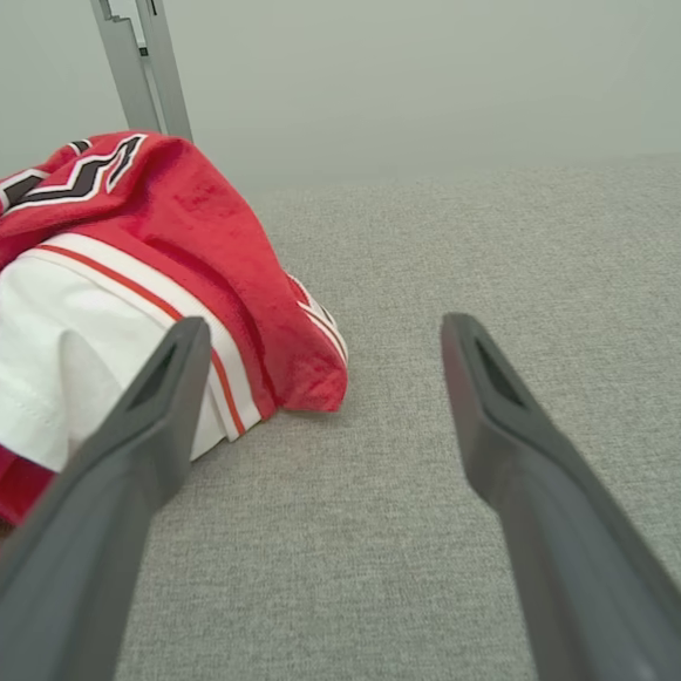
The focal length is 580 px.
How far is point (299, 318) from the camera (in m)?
0.23
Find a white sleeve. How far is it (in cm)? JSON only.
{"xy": [72, 339], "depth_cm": 19.2}
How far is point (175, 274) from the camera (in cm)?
22.5
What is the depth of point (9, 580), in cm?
6.0
